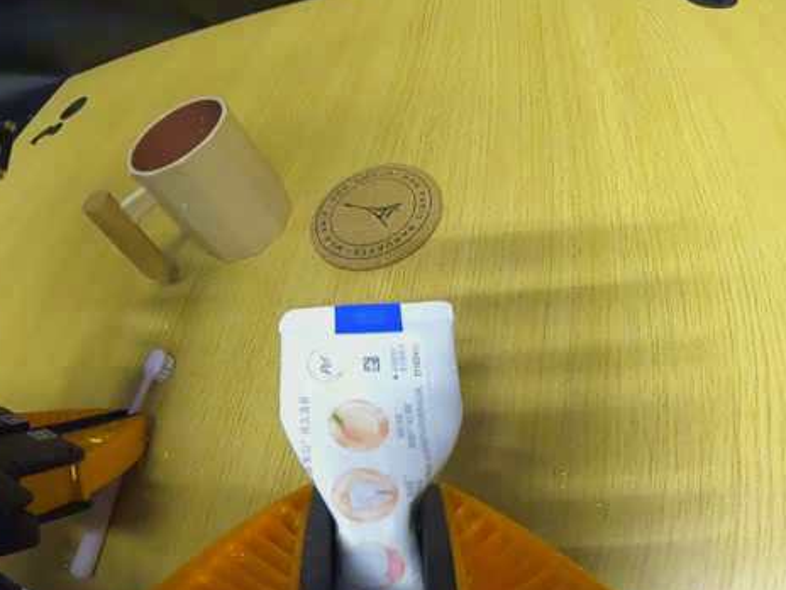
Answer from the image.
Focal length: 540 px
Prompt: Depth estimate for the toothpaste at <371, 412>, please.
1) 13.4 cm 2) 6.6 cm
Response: 1

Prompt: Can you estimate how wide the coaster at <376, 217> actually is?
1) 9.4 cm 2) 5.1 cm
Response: 1

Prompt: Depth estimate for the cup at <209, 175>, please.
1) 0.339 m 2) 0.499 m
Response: 1

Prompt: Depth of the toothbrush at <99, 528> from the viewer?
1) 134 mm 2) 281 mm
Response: 2

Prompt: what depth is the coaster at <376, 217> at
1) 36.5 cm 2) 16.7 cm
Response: 1

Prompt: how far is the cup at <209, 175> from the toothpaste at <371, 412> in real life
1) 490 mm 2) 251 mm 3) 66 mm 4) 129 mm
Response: 2

